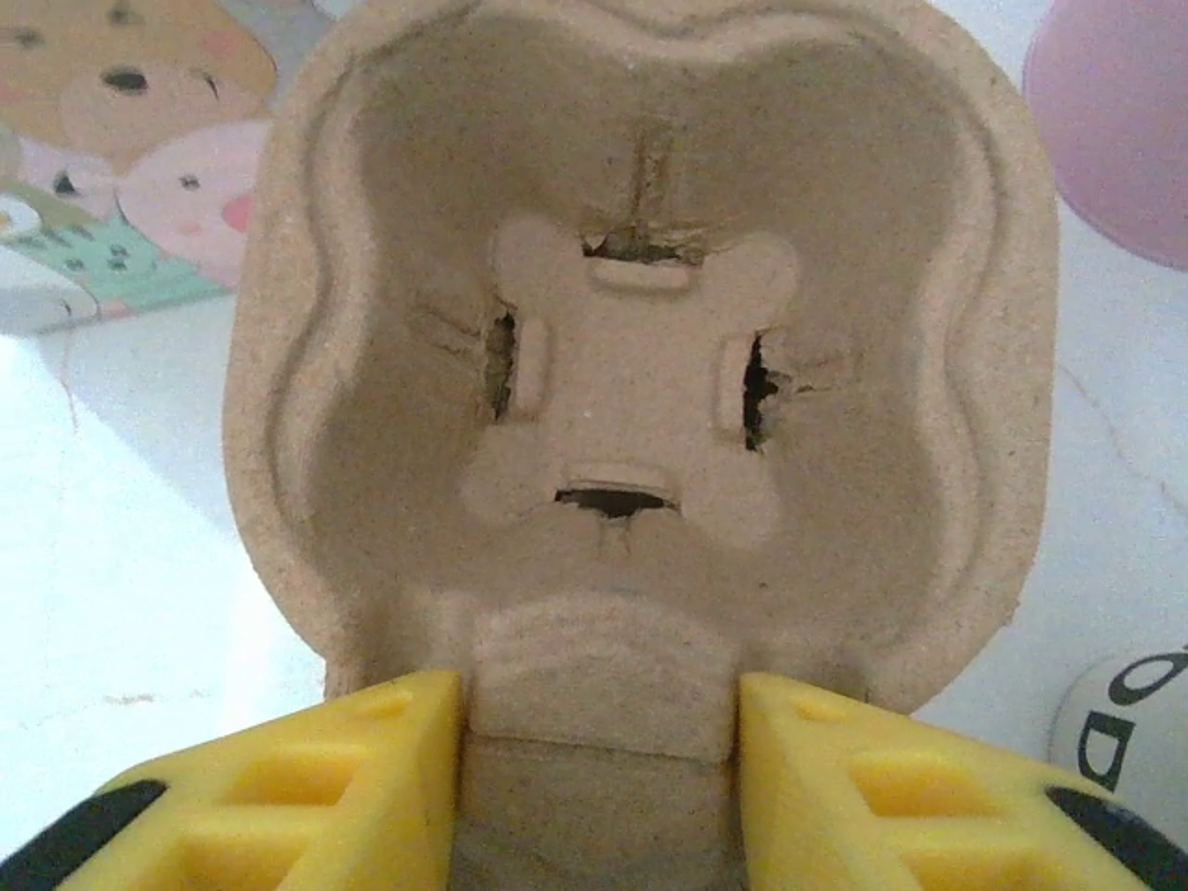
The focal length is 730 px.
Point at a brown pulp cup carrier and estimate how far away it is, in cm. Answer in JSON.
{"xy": [641, 381], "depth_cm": 13.0}
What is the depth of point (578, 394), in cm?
12.9
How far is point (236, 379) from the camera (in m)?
0.091
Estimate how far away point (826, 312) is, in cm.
11.8
